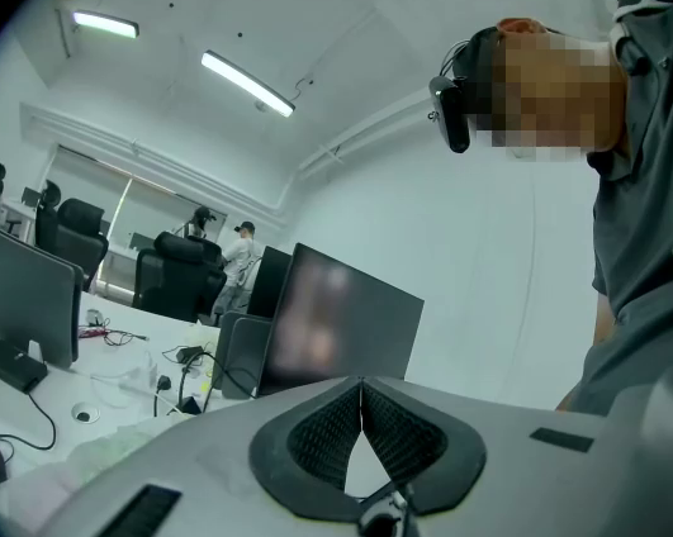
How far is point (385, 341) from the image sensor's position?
0.61 m

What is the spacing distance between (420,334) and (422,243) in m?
0.63

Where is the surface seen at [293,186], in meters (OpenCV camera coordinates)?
(-0.708, -1.328, 3.011)

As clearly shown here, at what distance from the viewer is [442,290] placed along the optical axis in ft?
3.46

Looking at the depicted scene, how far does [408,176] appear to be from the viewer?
62.28 inches

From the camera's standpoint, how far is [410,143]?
5.600 ft

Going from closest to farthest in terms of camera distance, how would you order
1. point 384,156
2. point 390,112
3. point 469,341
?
point 469,341 → point 390,112 → point 384,156

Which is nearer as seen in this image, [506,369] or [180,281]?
[506,369]

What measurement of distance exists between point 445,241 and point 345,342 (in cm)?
102.2

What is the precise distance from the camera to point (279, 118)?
7.351 ft

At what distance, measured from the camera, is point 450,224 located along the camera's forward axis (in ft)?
3.76

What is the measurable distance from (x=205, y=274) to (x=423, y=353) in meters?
1.57

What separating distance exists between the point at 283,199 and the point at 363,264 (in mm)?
1852

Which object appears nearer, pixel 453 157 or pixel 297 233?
pixel 453 157

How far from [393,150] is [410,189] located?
2.311 feet

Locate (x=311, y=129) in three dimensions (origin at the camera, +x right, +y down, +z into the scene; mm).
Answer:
(-371, -1870, 2314)

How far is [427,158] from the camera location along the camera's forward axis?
1.47 m

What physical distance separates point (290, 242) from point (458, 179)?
2.46m

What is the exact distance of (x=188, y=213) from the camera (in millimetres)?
2451

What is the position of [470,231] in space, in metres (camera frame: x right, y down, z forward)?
(0.827, -0.249, 1.022)

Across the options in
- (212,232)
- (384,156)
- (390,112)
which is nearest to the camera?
(390,112)

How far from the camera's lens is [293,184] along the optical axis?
2.95m

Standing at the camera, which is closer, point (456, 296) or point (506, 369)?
point (506, 369)
